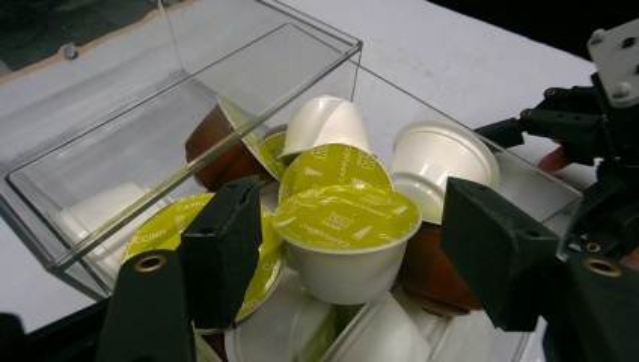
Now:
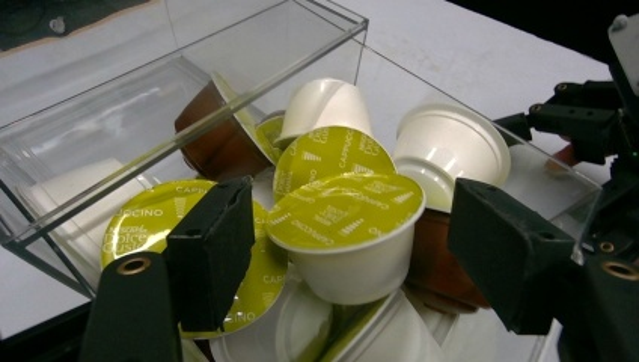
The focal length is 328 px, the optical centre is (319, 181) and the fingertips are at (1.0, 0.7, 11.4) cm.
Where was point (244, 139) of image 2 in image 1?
[250, 158]
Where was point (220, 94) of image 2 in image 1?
[227, 118]
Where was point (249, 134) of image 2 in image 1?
[254, 154]
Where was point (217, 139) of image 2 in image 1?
[225, 160]
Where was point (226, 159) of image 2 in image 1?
[233, 176]
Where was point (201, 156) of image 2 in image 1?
[210, 175]
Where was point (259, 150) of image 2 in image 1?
[264, 167]
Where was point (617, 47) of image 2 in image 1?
[595, 59]
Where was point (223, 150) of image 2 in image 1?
[231, 169]
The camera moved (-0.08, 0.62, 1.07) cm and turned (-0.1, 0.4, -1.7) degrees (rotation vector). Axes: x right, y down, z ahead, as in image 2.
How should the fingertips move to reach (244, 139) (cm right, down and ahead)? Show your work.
Same point in image 1: (250, 158)
Lens distortion: small
Without the rotation = (250, 158) rotated by (0.1, -0.4, 1.7) degrees = (248, 155)
Shift in y = 155 - 139 = 16 px
Pixels from centre = 155 - 181 = -26 px
Depth = (focal length * move down - pixels from centre * move ahead) / shift = (328 * 0.62 - (-26) * 1.07) / 16 = (203.36 - (-27.82)) / 16 = 231.18 / 16 = 14.4 cm
Right of the camera = (x - centre x) * depth / focal length = (244 - 319) * 14.4 / 328 = -3.3 cm
Down from the camera = (y - centre y) * depth / focal length = (139 - 181) * 14.4 / 328 = -1.8 cm
Offset = (right, down, depth) - fingertips = (-3.3, -1.8, 14.4) - (1.0, 0.7, 11.4) = (-4.3, -2.5, 3.0) cm
Between the fingers? no
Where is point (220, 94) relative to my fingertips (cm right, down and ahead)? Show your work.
Same point in image 1: (227, 118)
Lens distortion: small
Without the rotation = (227, 118) rotated by (0.1, -0.4, 1.7) degrees = (226, 115)
Shift in y = 115 - 94 = 21 px
Pixels from centre = 115 - 181 = -66 px
Depth = (focal length * move down - pixels from centre * move ahead) / shift = (328 * 0.62 - (-66) * 1.07) / 21 = (203.36 - (-70.62)) / 21 = 273.98 / 21 = 13.0 cm
Right of the camera = (x - centre x) * depth / focal length = (220 - 319) * 13.0 / 328 = -3.9 cm
Down from the camera = (y - centre y) * depth / focal length = (94 - 181) * 13.0 / 328 = -3.4 cm
Offset = (right, down, depth) - fingertips = (-3.9, -3.4, 13.0) - (1.0, 0.7, 11.4) = (-4.9, -4.1, 1.6) cm
Between the fingers? no
